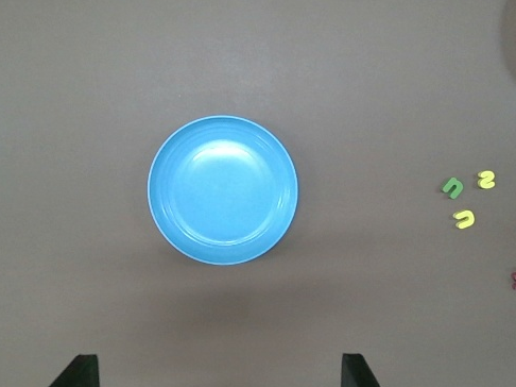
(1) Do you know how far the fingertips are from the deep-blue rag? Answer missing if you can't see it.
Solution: missing
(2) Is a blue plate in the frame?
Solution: Yes.
